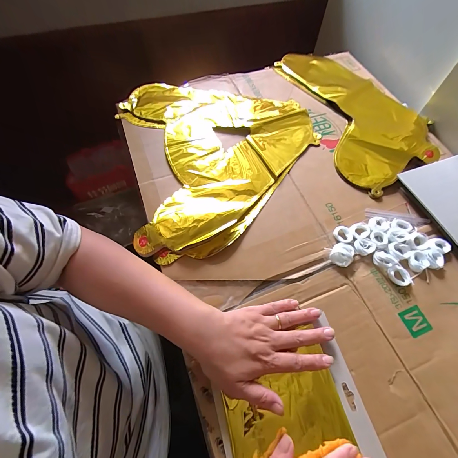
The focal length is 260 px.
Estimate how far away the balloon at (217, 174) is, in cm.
47.4
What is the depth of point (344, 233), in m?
0.391
